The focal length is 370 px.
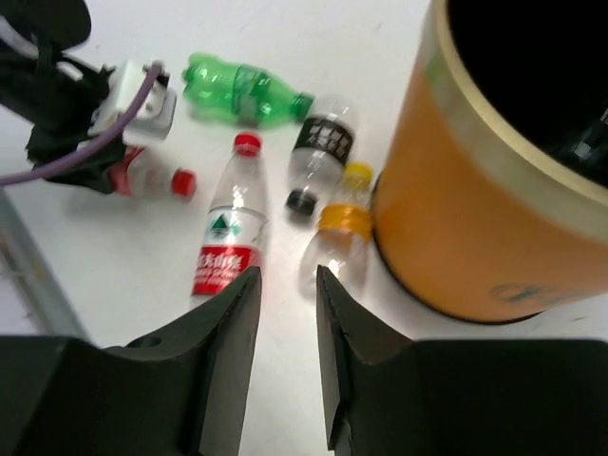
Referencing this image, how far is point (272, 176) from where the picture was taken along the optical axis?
453 mm

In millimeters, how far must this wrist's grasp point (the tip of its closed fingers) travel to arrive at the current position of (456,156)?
109

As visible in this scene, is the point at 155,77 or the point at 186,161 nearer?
the point at 155,77

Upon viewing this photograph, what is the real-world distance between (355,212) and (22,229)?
405 millimetres

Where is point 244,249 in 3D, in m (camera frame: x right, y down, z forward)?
(-0.058, 0.015, 0.364)

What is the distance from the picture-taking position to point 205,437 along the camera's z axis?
7.4 centimetres

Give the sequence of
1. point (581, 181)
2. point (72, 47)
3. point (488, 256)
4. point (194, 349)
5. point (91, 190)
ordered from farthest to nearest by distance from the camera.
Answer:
point (91, 190) > point (72, 47) > point (488, 256) > point (581, 181) > point (194, 349)

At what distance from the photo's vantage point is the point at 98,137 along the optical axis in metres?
0.314

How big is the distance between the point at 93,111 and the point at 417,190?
0.949 ft

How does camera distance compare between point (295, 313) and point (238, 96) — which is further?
point (238, 96)

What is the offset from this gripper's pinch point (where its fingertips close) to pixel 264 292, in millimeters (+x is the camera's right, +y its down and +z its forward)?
(-37, 47, 256)

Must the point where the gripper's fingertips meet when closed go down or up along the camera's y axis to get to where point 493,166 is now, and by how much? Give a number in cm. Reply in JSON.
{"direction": "up", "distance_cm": 4.7}

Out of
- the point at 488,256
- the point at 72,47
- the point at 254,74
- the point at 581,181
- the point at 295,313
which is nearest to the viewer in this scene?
the point at 581,181

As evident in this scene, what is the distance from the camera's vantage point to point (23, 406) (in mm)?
30

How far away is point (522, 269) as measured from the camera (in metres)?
0.223

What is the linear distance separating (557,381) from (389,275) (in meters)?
0.379

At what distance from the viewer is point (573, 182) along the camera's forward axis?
0.148 metres

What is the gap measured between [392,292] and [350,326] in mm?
324

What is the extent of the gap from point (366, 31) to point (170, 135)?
0.306 metres

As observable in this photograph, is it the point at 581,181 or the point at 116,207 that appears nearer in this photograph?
the point at 581,181

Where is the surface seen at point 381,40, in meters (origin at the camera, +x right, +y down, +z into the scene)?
(0.107, -0.268, 0.511)

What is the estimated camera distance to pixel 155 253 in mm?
429

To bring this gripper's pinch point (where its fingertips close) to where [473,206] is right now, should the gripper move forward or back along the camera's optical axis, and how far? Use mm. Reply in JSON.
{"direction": "forward", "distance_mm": 55}

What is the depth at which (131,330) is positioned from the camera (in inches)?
15.78

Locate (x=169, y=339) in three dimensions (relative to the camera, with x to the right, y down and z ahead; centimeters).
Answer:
(-2.8, 2.2, 7.7)

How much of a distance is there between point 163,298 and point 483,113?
1.192ft

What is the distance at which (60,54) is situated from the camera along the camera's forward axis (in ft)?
0.902
